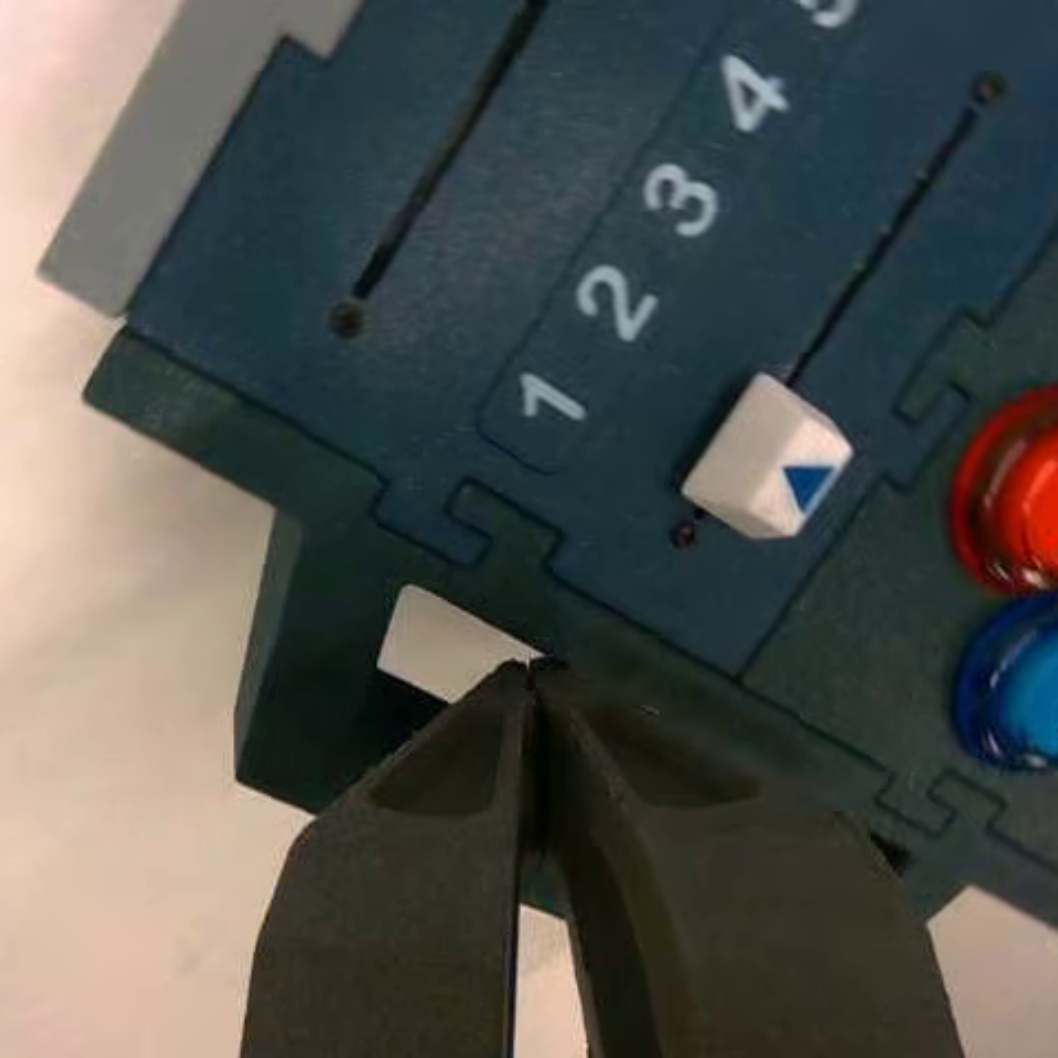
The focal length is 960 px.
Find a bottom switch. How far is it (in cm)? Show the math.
Pixel: (772, 461)
Edge pixels: (730, 525), (810, 406)
Size in pixels = √((810 − 730)² + (525 − 406)²) = 143 px
Actual size ≈ 1.8 cm
Depth = focal length × actual size / size in pixels = 960 × 1.8 / 143 = 12.1 cm
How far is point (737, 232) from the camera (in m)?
0.120
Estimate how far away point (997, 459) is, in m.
0.135
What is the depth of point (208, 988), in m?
0.238
